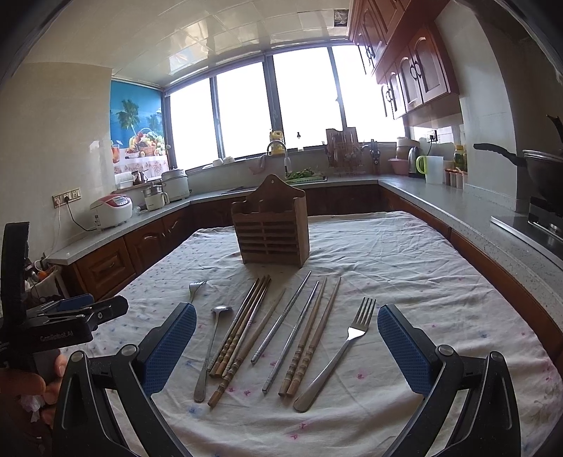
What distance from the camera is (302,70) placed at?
1.73m

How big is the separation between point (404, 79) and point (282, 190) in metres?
1.35

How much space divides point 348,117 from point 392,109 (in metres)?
0.56

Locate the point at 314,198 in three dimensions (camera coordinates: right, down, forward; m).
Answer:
(0.189, -0.291, 1.446)

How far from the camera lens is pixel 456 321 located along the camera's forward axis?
20.9cm

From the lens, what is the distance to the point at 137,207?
154.5 centimetres

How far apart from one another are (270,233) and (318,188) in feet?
3.49

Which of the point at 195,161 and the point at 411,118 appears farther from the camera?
the point at 195,161

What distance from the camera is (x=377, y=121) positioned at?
1778 mm

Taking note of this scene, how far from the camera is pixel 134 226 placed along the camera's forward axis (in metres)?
1.08

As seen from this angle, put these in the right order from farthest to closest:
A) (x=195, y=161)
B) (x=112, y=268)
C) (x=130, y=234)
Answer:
(x=195, y=161) > (x=130, y=234) > (x=112, y=268)

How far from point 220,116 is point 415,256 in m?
2.42

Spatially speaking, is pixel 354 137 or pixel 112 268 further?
pixel 354 137

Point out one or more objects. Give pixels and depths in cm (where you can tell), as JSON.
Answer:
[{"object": "slatted wooden holder", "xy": [271, 230], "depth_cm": 43.5}, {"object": "steel fork", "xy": [337, 355], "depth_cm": 21.7}, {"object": "kettle", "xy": [412, 160]}]

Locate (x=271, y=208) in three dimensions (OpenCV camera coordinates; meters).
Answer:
(-0.031, -0.067, 0.448)

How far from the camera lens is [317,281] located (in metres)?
0.37

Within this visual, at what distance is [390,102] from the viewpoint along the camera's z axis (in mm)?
1357

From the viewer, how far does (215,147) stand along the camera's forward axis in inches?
85.93
